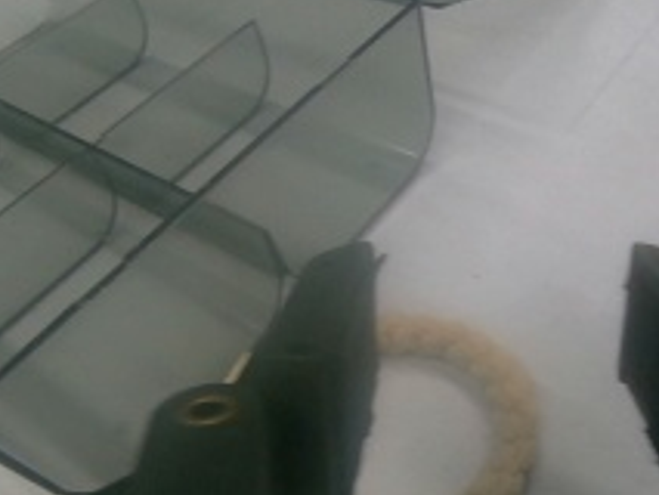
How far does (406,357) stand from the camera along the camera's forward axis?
0.14 metres

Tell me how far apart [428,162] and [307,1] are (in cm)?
5.2

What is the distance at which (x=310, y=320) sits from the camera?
3.17 inches

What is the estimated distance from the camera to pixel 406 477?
0.405 ft

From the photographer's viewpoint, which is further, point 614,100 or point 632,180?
point 614,100

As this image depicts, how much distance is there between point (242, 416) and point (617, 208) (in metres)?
0.12

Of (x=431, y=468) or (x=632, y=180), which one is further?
(x=632, y=180)

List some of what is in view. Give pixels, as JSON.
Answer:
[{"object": "ring", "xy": [474, 431]}]

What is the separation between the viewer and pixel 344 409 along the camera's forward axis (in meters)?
0.07

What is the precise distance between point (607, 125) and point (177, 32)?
0.473 ft

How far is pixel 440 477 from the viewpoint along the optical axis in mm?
122

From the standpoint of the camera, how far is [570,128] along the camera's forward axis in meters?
0.18

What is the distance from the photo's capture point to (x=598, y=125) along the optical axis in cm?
17.4

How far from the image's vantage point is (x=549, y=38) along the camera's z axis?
205mm

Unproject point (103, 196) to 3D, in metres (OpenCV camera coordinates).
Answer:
(-0.061, -0.014, 0.200)

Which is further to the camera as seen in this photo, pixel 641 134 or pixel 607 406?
pixel 641 134

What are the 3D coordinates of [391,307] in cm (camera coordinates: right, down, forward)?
(1.4, 1.4, 15.2)

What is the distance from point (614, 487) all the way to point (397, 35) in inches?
4.08
